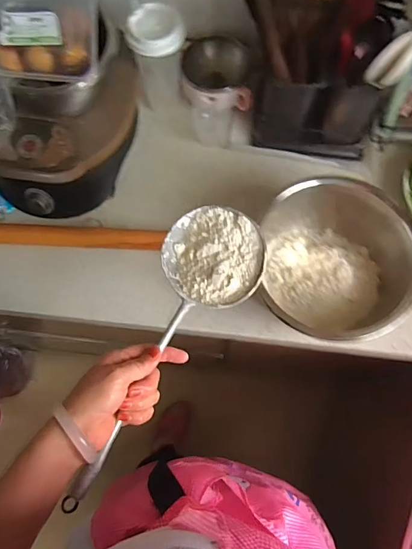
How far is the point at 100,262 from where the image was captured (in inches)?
28.36

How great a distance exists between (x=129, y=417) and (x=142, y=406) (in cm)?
1.8

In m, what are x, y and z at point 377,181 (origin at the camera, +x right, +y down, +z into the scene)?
(0.305, -0.156, 0.748)

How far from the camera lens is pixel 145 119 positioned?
0.773 m

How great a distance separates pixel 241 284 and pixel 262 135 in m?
0.399

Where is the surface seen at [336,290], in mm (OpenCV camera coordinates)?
(205, 32, 639)

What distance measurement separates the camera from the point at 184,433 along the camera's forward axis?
130.0cm

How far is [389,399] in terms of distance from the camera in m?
1.217

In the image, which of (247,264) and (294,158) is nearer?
(247,264)

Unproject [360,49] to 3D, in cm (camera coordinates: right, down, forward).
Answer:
(22.3, -31.6, 63.4)

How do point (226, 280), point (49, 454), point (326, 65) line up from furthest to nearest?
point (326, 65) → point (226, 280) → point (49, 454)

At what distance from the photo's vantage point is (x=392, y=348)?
643mm

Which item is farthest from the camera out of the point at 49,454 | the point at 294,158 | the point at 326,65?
the point at 294,158

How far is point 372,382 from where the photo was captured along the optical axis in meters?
1.248

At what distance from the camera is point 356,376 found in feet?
4.191

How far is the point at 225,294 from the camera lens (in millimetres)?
473

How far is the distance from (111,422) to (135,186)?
47.6 cm

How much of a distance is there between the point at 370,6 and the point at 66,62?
16.43 inches

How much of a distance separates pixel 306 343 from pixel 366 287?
0.430 ft

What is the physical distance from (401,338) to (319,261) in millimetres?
183

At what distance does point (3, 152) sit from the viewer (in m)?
0.646

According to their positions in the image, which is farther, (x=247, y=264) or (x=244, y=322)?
(x=244, y=322)

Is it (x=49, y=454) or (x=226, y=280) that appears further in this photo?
(x=226, y=280)
